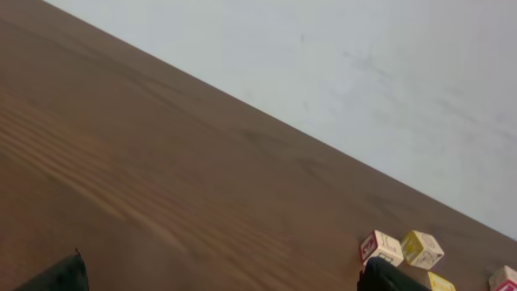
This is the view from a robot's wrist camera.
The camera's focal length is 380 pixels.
1. The distance from the gripper fingertips to the yellow-edged cube located at (422,250) is what?
Roughly 407 mm.
